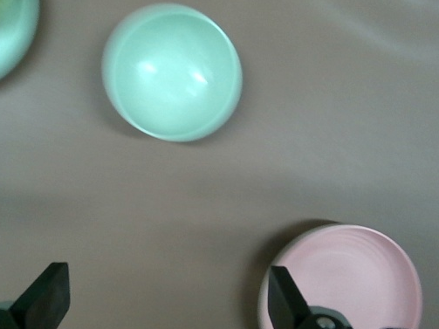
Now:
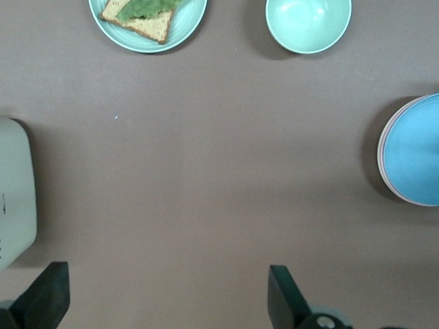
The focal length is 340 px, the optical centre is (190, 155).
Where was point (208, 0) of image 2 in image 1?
[37, 32]
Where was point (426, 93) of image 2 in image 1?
[337, 217]
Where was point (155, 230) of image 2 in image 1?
out of view
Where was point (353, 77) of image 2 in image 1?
[243, 180]
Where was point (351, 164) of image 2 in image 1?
[226, 306]
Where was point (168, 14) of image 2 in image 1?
out of view
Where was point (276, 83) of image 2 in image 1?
[128, 172]
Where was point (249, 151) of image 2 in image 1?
[73, 269]
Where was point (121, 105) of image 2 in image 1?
out of view
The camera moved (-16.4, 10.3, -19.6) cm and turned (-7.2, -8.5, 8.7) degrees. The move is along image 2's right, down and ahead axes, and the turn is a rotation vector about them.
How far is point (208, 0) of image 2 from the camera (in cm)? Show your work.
Match in image 1: (37, 32)
Lens distortion: small
Corrected for the turn = (37, 32) rotated by (7.2, 8.5, -8.7) degrees = (69, 11)
Disparity in x = 69 - 208 = -139 px
Pixels from centre = 69 - 190 = -121 px
Depth = (focal length * move right - pixels from centre * move ahead) / disparity = (340 * (-16.4) - (-121) * (-19.6)) / (-139) = (-5576 - 2371.6) / (-139) = -7947.6 / (-139) = 57.2 cm
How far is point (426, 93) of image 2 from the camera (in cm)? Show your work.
Match in image 1: (337, 217)
Lens distortion: small
Corrected for the turn = (337, 217) rotated by (7.2, 8.5, -8.7) degrees = (404, 149)
Disparity in y = 149 - 93 = 56 px
Pixels from centre = 149 - 155 = -6 px
Depth = (focal length * move down - pixels from centre * move ahead) / disparity = (340 * 10.3 - (-6) * (-19.6)) / 56 = (3502 - 117.6) / 56 = 3384.4 / 56 = 60.4 cm
